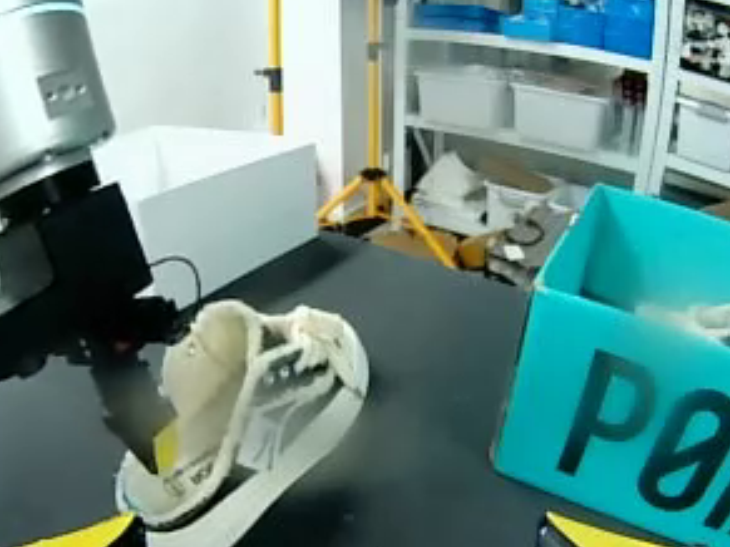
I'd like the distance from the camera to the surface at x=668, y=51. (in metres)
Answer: It's roughly 1.693m from the lens.
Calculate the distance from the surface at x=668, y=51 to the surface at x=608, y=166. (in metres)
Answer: 0.656m or so.
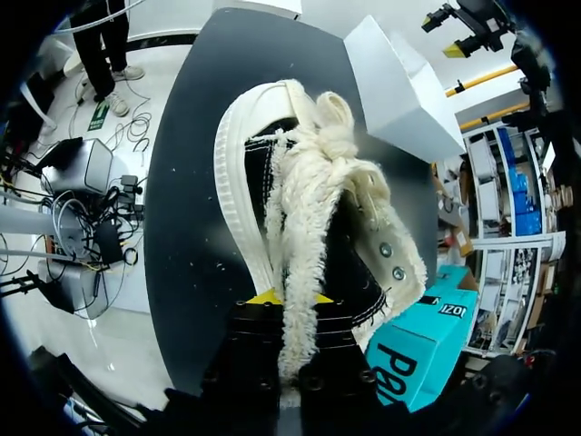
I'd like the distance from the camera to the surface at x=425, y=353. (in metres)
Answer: It's roughly 0.193m from the lens.
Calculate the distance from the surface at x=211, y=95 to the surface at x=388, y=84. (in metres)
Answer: 0.333m or so.
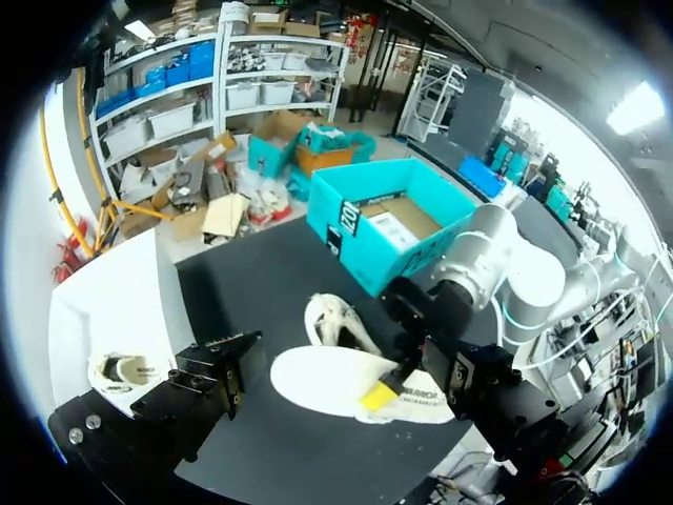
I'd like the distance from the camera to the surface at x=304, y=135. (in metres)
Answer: It's roughly 1.436m from the lens.
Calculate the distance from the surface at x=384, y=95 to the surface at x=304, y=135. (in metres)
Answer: 2.680m or so.
